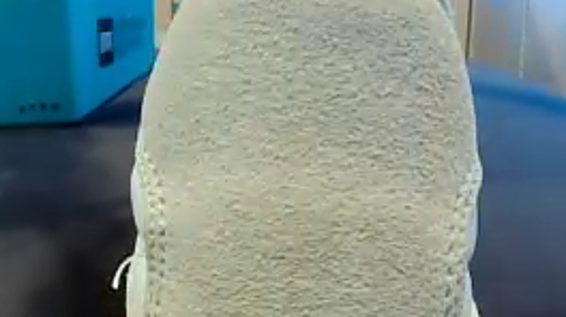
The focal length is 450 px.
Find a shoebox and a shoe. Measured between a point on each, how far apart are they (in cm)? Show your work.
Shoebox: at (33, 56), depth ≈ 38.3 cm
Shoe: at (305, 178), depth ≈ 7.6 cm
Difference across the image ≈ 28.1 cm
Depth difference = 38.3 − 7.6 = 30.7 cm
Total distance = √(difference across the image² + depth difference²) = √(28.1² + 30.7²) = 41.6 cm
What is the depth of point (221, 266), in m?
0.075
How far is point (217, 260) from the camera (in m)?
0.075
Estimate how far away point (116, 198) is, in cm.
26.6
